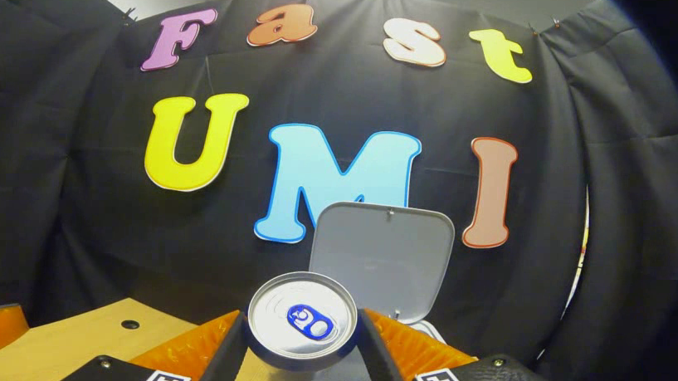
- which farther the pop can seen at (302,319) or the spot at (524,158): the spot at (524,158)
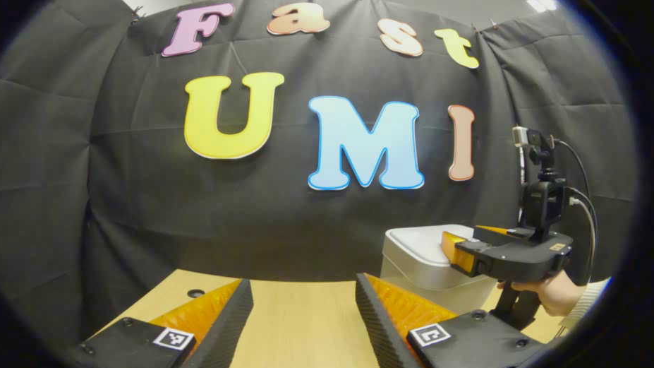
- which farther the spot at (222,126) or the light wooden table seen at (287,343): the spot at (222,126)
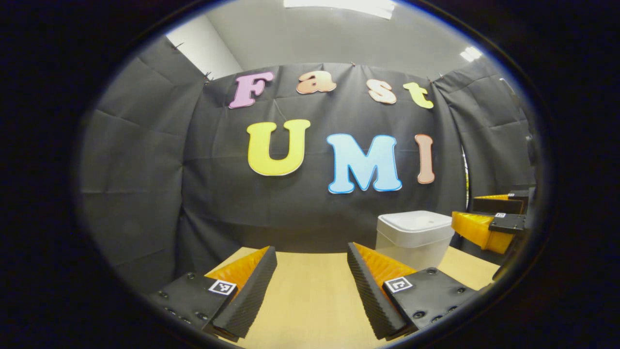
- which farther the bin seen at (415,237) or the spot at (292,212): the spot at (292,212)
